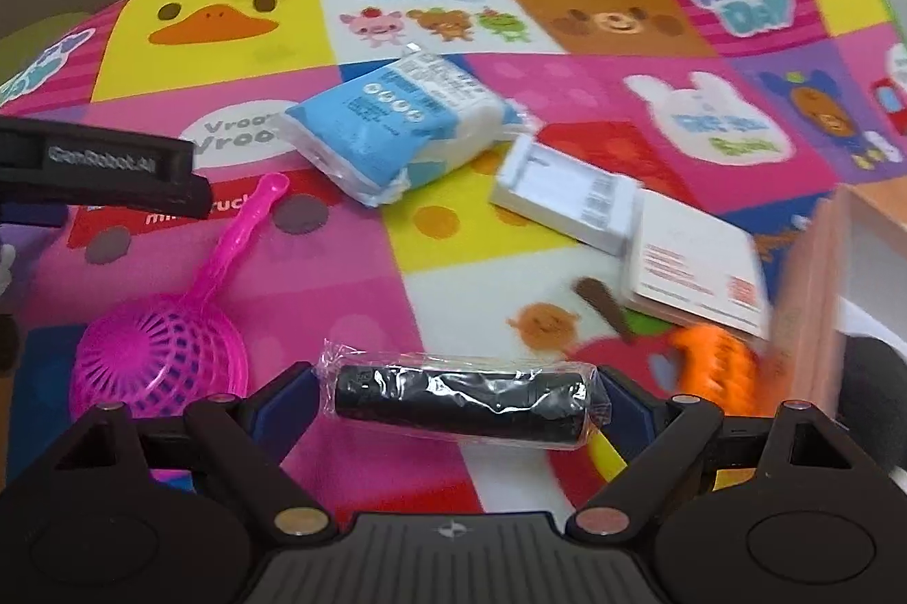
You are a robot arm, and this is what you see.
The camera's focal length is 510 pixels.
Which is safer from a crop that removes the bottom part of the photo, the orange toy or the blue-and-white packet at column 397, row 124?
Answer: the blue-and-white packet
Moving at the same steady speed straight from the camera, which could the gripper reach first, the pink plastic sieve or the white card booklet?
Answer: the pink plastic sieve
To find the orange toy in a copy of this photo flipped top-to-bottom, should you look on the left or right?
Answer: right
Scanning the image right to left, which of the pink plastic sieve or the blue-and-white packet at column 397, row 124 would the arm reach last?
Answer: the pink plastic sieve
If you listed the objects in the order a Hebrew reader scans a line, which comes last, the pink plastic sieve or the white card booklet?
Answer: the pink plastic sieve
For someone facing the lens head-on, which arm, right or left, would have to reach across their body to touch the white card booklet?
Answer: right
